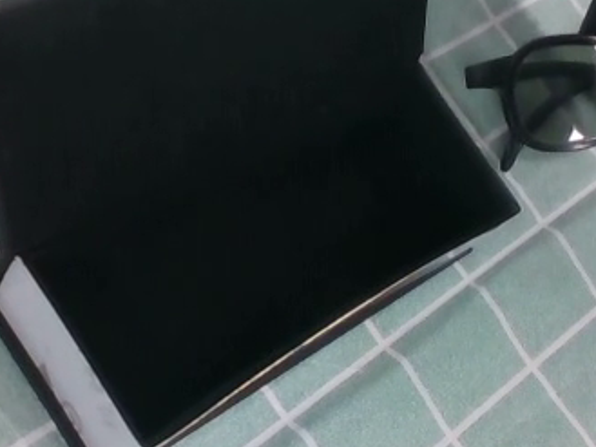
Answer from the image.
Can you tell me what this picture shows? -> A large black, flat object lies on a pale green cloth with a white grid pattern, with a pair of dark-framed glasses partly visible at the upper right.
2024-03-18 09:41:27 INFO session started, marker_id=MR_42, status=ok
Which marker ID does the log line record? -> MR_42
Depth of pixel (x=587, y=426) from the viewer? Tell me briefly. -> I'd say 381 mm.
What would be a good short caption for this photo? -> Black object and glasses on checked cloth
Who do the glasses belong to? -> I can't tell from the photo who owns them.
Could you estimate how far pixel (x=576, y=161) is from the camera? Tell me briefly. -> 431 mm from the camera.
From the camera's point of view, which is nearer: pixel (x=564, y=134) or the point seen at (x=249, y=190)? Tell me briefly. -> That's the point seen at (x=249, y=190).
